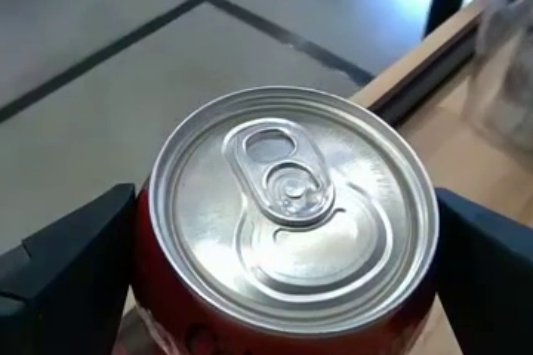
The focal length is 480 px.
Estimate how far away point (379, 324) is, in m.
0.08
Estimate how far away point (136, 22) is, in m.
1.99
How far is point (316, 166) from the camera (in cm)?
9.3
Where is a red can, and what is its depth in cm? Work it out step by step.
Location: (282, 230)
Edges: (136, 238), (437, 238)
Apparent span = 437 - 136 = 301 px
Real span ≈ 5.5 cm
Depth = focal length × real span / apparent span = 480 × 5.5 / 301 = 8.8 cm
